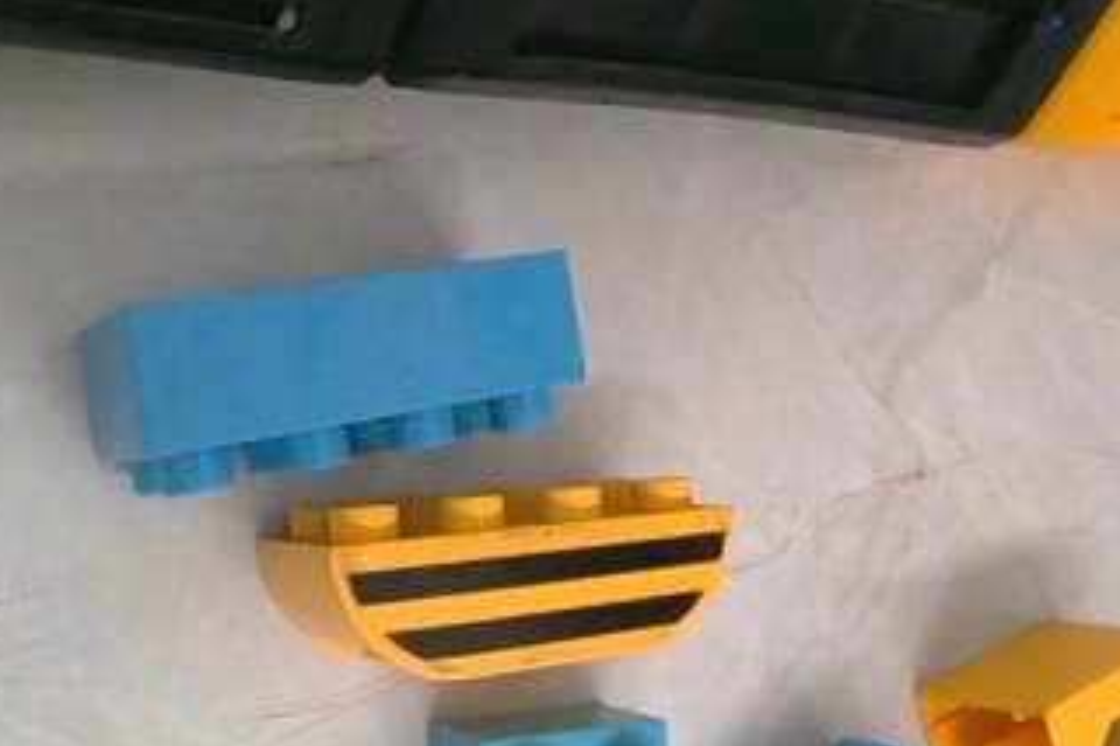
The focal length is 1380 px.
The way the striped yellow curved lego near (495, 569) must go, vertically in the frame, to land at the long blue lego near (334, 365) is up.
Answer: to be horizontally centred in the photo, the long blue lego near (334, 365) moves right.
